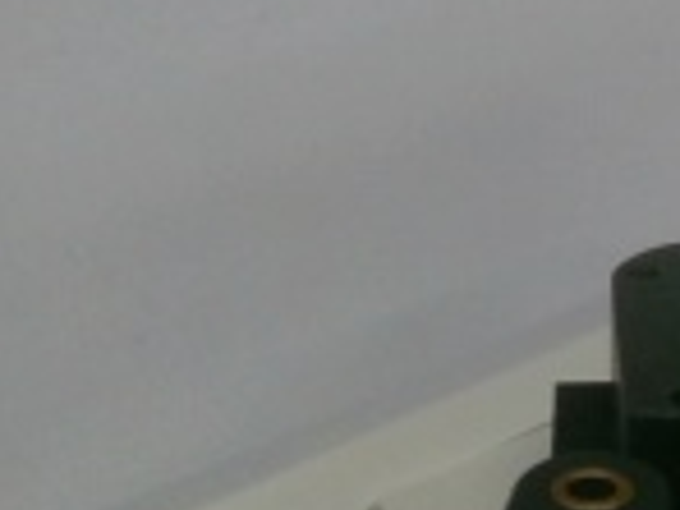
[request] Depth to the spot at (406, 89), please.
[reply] 7.2 inches
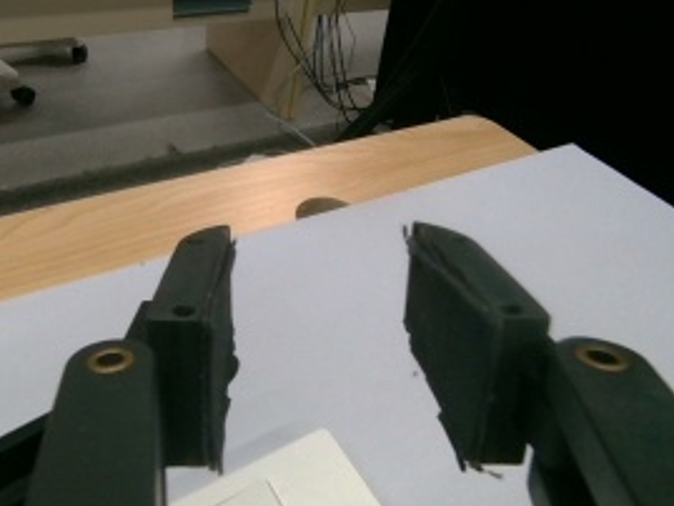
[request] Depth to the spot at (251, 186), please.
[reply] 16.3 inches
